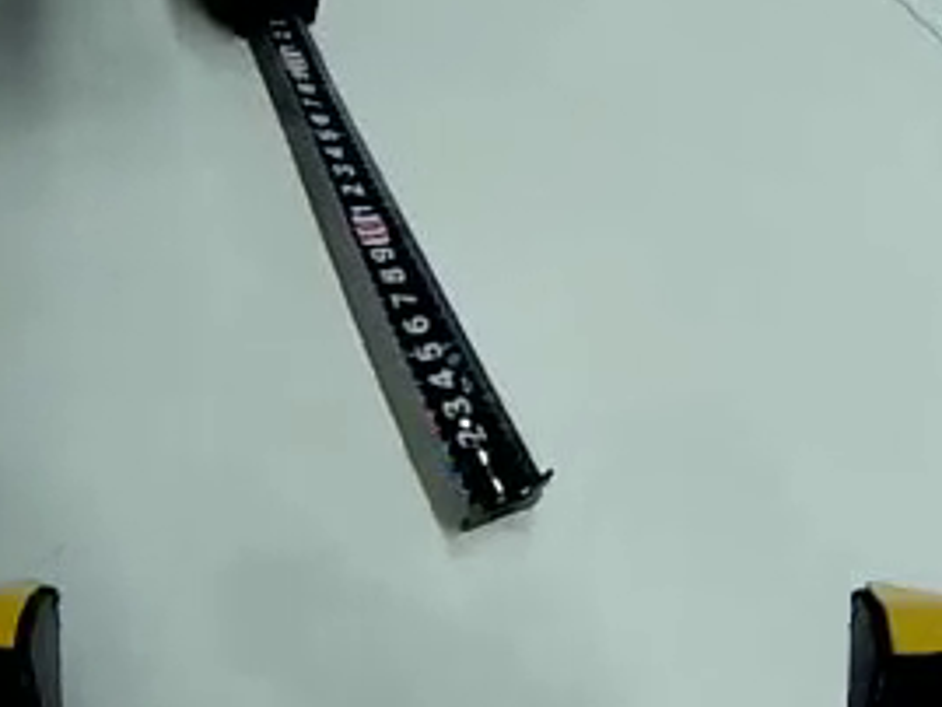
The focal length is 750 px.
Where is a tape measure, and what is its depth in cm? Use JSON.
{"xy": [460, 439], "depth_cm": 19.6}
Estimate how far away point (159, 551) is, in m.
0.185
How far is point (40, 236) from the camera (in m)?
0.247
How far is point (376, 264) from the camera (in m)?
0.235
